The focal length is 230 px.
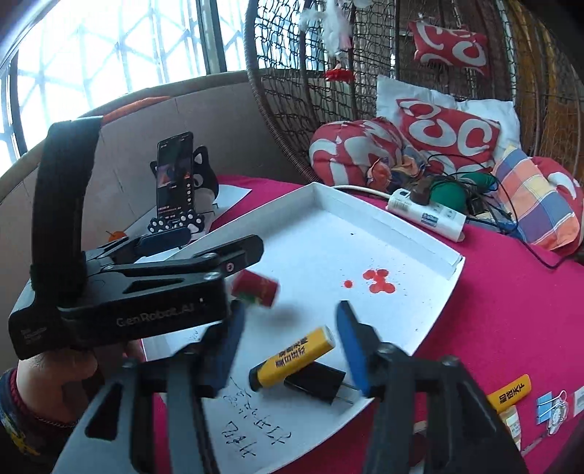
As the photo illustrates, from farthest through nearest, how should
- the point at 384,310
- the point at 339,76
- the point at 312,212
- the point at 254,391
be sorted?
the point at 339,76 > the point at 312,212 > the point at 384,310 > the point at 254,391

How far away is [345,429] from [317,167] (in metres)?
0.424

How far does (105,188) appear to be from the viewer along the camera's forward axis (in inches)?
13.16

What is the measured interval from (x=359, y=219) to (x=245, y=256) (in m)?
0.218

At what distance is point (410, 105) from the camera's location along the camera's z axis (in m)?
0.544

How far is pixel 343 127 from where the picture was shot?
0.425m

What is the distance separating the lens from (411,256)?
0.253m

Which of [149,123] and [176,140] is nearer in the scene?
[176,140]

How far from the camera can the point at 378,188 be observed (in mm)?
392

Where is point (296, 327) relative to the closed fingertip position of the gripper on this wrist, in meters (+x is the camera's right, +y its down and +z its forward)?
(0.006, 0.042, 0.080)

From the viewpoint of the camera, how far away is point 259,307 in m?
0.232

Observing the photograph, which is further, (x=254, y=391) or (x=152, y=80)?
(x=152, y=80)

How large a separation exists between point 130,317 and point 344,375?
15.0 cm

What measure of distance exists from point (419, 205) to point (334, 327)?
0.722ft

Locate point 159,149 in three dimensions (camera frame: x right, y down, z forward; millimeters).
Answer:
(-233, -174, 326)

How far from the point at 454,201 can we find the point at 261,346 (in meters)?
0.421

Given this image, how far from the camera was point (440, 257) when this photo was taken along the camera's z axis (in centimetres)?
21.8

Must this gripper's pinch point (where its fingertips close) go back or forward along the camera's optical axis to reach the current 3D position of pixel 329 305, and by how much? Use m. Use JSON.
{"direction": "forward", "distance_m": 0.095}

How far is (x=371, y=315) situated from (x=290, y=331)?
0.270ft

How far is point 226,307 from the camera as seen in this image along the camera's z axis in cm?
9.3

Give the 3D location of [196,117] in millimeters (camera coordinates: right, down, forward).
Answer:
(-235, -327, 467)

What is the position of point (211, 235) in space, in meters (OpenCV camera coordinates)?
(-0.101, -0.014, 0.279)

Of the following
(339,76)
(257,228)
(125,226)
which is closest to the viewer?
(257,228)

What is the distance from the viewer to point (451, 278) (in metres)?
0.200

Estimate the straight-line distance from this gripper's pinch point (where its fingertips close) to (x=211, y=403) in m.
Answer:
0.128

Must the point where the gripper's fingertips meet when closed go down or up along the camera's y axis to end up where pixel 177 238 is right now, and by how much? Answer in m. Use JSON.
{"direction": "up", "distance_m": 0.044}

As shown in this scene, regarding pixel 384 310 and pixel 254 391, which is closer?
pixel 254 391
